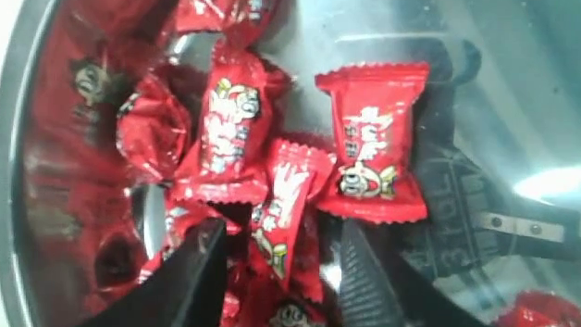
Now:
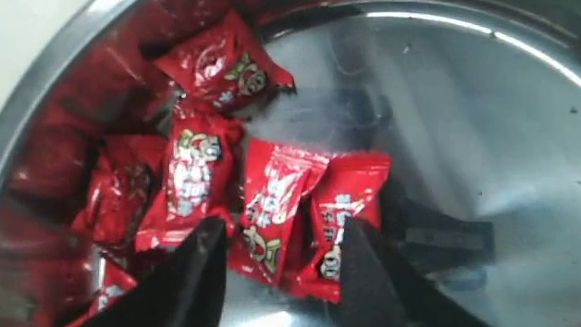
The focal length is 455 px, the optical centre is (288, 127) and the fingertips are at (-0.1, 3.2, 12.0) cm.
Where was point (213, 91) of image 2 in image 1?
[240, 5]
